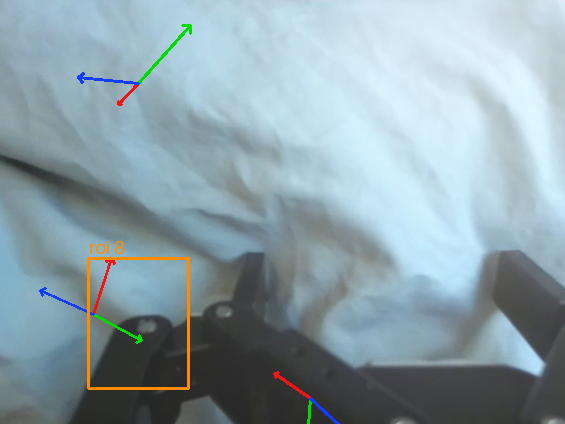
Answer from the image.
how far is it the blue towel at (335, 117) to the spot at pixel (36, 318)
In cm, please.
around 11.9 centimetres
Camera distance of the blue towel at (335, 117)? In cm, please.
around 14.1 centimetres
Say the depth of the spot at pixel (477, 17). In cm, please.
around 15.5 centimetres
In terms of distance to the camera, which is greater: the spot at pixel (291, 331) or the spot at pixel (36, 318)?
the spot at pixel (36, 318)
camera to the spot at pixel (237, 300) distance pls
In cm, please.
around 12.5 centimetres
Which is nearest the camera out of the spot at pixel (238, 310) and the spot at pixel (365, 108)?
the spot at pixel (238, 310)
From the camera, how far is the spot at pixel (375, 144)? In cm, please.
around 14.3 centimetres
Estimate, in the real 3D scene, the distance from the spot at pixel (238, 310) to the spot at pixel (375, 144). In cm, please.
around 7.1 centimetres
